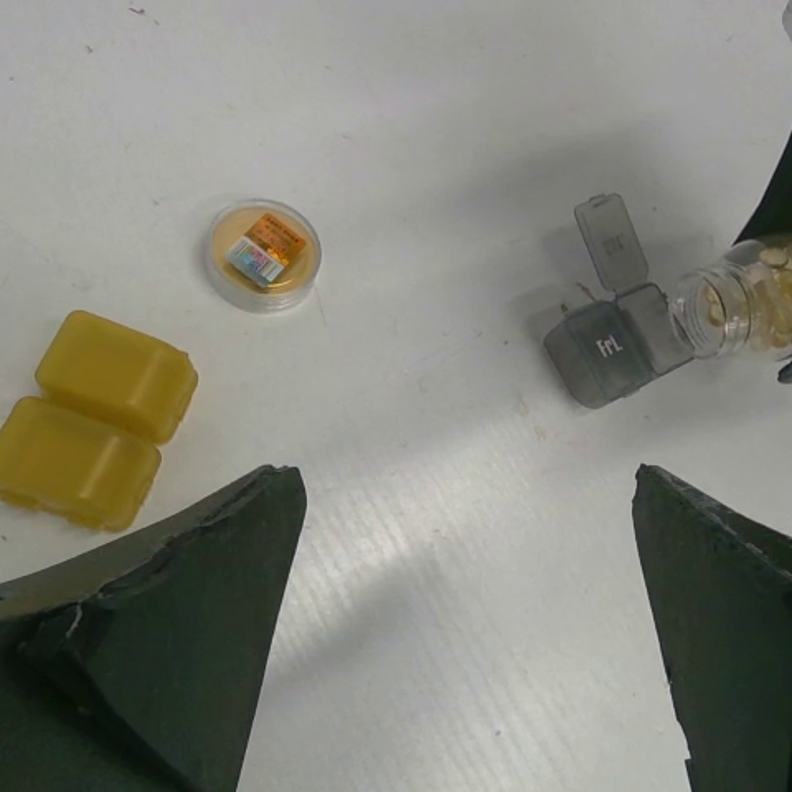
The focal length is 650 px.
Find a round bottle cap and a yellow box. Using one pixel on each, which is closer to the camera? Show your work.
Round bottle cap: at (261, 246), depth: about 22.7 cm
Yellow box: at (56, 461), depth: about 17.6 cm
Comparison: 17.6 < 22.7
Closer to the camera: yellow box
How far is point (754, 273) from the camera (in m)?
0.247
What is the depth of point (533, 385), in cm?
26.8
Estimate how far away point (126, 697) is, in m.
0.077
